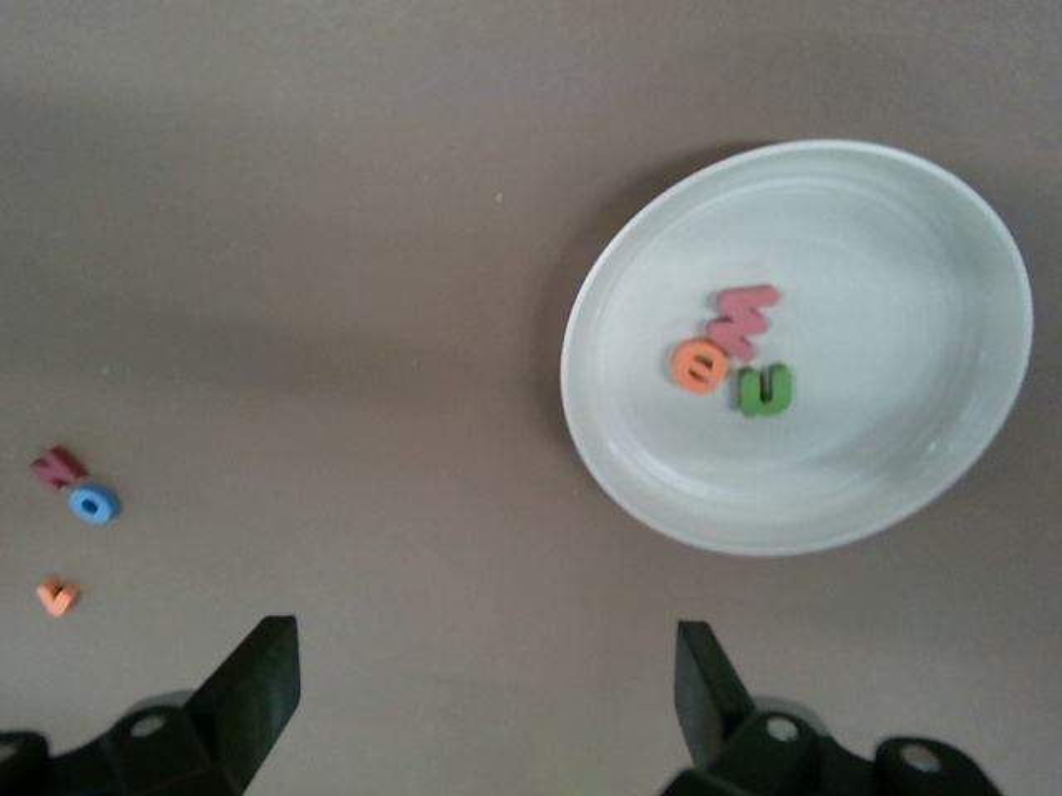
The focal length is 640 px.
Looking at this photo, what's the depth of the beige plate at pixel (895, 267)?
Maybe 276 millimeters.
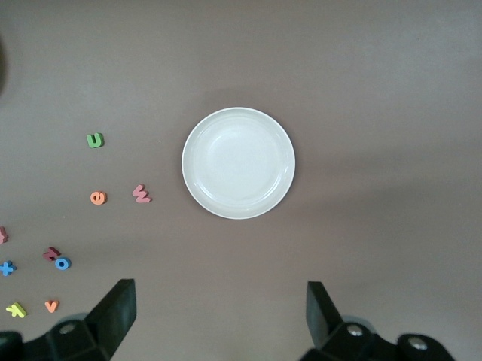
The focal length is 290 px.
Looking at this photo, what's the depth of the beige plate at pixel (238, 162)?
Maybe 531 millimeters.
